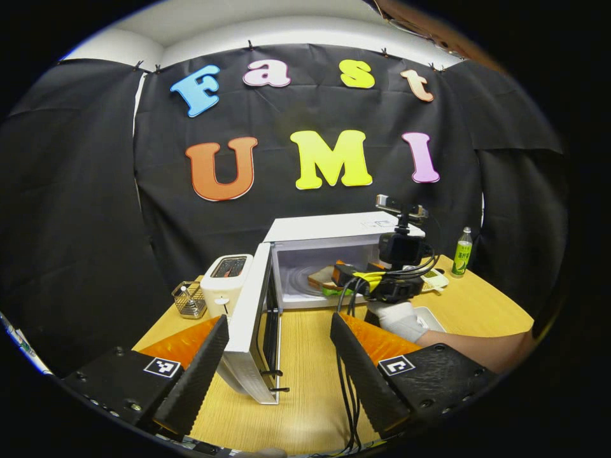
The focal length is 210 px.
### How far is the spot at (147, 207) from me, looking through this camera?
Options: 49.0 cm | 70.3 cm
70.3 cm

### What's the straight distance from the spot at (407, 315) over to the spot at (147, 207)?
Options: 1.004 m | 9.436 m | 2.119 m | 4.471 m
1.004 m

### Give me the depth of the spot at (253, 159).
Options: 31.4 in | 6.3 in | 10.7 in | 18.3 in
31.4 in

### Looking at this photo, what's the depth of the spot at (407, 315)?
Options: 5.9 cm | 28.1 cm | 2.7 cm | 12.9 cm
28.1 cm

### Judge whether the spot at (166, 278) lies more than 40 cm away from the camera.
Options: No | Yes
Yes

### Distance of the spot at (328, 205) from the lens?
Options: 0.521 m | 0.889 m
0.889 m

